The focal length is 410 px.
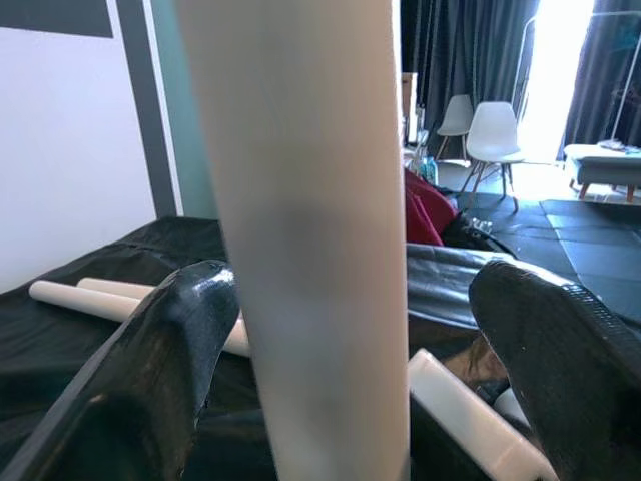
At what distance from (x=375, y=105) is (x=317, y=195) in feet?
0.051

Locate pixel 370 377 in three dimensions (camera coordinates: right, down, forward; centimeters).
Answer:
(0.9, 2.6, 7.8)

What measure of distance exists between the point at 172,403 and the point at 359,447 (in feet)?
0.140

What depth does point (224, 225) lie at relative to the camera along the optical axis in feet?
0.241

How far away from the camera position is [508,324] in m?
0.085

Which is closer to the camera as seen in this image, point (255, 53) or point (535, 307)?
point (255, 53)

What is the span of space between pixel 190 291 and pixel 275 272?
0.020 metres

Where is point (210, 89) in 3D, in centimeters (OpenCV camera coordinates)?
(-1.7, -2.2, 6.1)

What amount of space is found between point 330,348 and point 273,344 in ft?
0.038

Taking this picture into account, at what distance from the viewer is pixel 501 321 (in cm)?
8.8

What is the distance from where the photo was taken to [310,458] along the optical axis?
0.297ft

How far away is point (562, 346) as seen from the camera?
0.226ft

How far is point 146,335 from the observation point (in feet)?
0.213

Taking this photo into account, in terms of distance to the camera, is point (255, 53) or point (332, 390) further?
point (332, 390)

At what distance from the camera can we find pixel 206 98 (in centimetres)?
6.2

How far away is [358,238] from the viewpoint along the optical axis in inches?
2.59

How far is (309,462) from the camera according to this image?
0.091 m

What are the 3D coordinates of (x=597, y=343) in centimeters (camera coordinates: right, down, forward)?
(4.3, 1.6, 6.3)

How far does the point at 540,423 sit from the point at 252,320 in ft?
0.189
